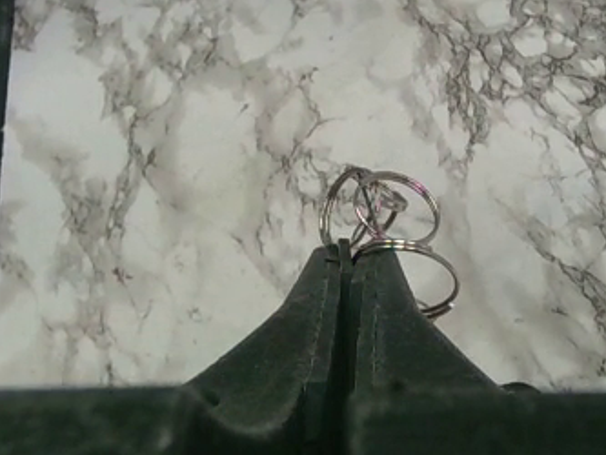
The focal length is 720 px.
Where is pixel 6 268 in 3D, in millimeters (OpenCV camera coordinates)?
(-172, 23, 443)

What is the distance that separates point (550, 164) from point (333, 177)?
0.125m

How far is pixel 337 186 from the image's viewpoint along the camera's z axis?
41.6 centimetres

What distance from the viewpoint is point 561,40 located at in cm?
44.5

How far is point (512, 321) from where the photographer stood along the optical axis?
1.113ft

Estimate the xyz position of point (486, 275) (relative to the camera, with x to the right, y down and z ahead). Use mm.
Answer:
(94, 24, 357)

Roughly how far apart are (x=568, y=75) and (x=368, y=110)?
12.8 cm

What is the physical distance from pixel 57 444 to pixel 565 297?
0.336m

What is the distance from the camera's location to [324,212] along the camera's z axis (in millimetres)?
408

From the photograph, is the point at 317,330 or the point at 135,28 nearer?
the point at 317,330

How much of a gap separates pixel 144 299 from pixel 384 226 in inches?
5.36

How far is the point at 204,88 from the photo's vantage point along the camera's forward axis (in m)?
0.500

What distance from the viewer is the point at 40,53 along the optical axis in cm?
57.5

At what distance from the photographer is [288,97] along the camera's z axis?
0.475 m

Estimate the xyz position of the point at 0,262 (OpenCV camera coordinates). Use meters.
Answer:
(-0.177, 0.020, 0.447)

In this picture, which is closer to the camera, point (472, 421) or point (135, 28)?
point (472, 421)

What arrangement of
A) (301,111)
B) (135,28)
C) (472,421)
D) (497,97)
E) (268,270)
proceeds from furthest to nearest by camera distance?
(135,28)
(301,111)
(497,97)
(268,270)
(472,421)

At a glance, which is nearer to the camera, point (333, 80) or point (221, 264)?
point (221, 264)

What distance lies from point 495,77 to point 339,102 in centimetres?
10.2

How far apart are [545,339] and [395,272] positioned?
0.753 feet

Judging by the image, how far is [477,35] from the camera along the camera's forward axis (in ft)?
1.534

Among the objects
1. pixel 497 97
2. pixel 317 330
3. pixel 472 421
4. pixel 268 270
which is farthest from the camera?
pixel 497 97

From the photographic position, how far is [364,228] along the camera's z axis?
1.292 ft
